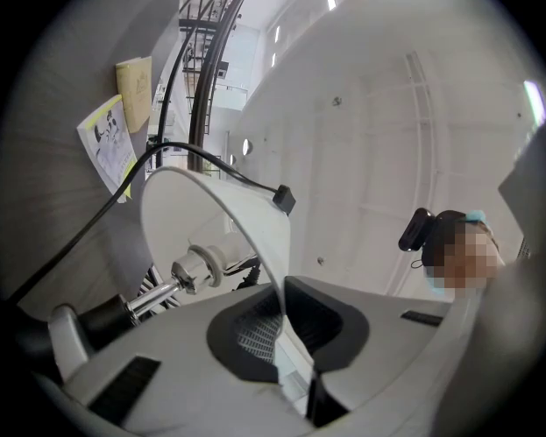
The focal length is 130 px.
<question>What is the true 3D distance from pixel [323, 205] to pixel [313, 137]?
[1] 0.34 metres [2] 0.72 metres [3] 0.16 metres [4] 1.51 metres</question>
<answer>[4]</answer>
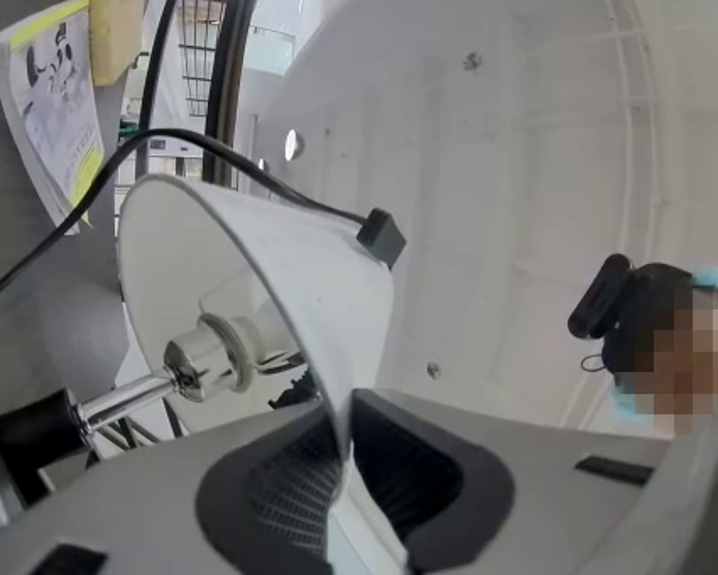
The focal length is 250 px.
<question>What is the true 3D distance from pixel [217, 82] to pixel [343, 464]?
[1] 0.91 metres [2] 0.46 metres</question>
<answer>[1]</answer>
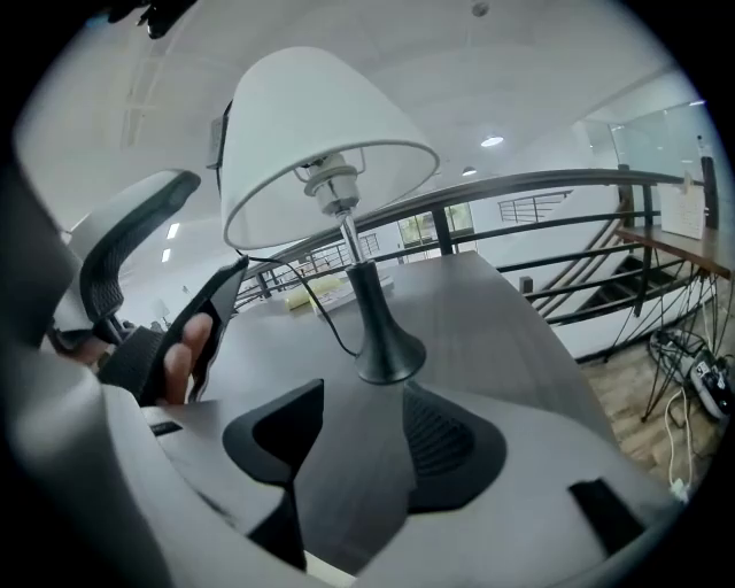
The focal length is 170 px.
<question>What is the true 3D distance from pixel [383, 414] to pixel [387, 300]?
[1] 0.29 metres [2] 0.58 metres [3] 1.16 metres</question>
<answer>[1]</answer>
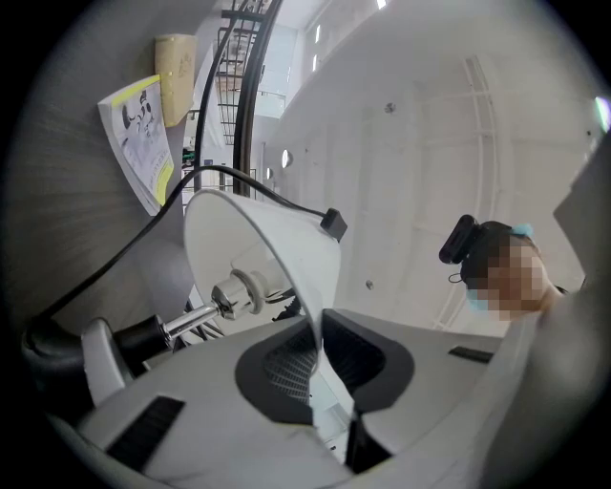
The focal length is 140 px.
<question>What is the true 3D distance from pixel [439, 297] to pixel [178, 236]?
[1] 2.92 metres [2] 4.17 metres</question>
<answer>[1]</answer>
